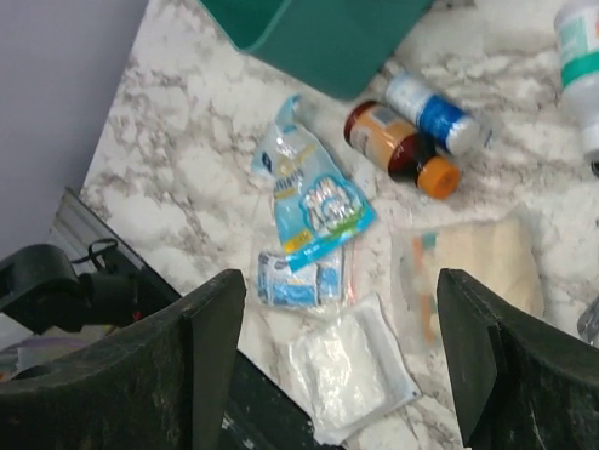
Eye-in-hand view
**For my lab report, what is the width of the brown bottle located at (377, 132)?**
around 0.037m

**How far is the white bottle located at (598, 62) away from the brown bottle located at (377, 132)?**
around 0.158m

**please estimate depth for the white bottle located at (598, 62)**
around 0.281m

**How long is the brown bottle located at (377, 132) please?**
around 0.103m

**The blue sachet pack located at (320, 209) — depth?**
around 0.422m

